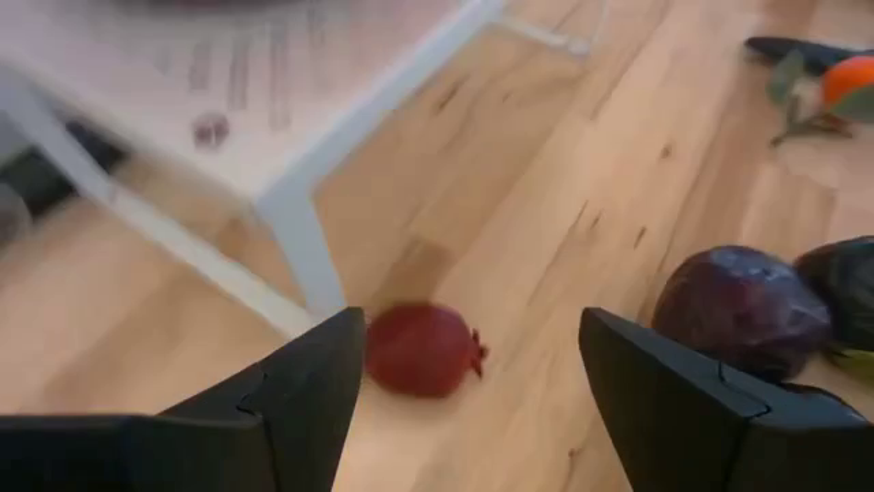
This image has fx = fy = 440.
Determine if the end effector, advanced 290 mm along its pointing direction, would still be short of the small orange at pixel (848, 75). Return a boolean.
False
If the end effector wanted to touch the red fruit at pixel (424, 353), how should it shift along each of its own axes?
Left 16 mm, down 40 mm and forward 49 mm.
What's the vertical misalignment between the gripper heading and the small orange at pixel (848, 75), seen in the wrist cam?
Up 65 mm.
Which side of the fingers is the small orange at pixel (848, 75) on, and how far over?
Right 256 mm.
